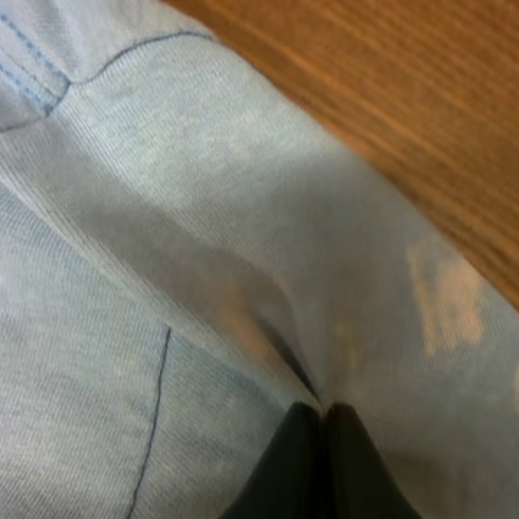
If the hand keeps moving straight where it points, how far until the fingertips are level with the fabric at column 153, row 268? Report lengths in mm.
18 millimeters
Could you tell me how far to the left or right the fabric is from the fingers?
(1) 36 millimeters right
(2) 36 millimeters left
2
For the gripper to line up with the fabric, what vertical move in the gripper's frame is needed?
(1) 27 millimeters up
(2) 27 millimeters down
1
